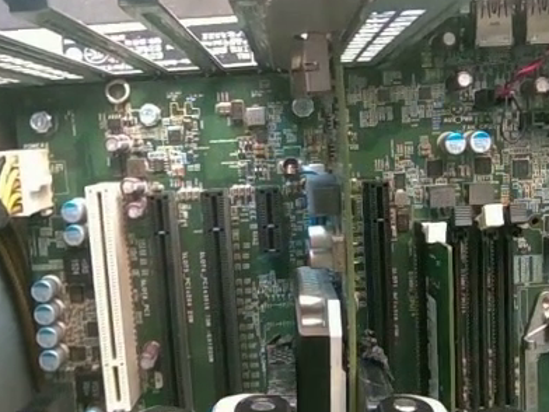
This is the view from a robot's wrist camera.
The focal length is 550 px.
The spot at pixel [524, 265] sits 21 centimetres from the camera.
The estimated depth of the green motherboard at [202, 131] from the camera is 21 centimetres.
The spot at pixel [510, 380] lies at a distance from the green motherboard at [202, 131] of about 16 centimetres.
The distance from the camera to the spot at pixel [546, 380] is 22 centimetres.
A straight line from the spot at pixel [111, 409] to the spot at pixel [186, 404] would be 3 centimetres long.
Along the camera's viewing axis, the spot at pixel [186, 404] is 22 centimetres out.
